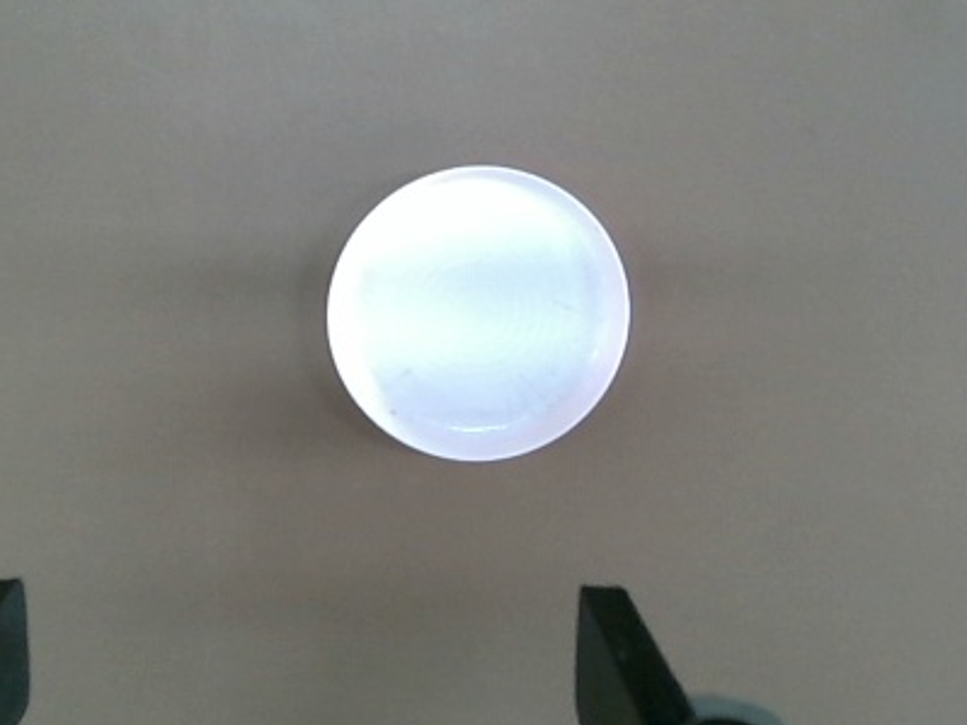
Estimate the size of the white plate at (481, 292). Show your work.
Real span ≈ 18.5 cm
Opposite edges: (328, 314), (628, 314)
Span in the image = 628 − 328 = 300 px
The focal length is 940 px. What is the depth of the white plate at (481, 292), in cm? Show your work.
Distance from the camera = focal length × real span / span in the image = 940 × 18.5 / 300 = 58.0 cm
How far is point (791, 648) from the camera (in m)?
0.630
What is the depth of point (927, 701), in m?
0.634
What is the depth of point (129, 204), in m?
0.586
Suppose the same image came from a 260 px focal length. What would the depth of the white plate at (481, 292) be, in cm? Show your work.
Distance from the camera = focal length × real span / span in the image = 260 × 18.5 / 300 = 16.0 cm
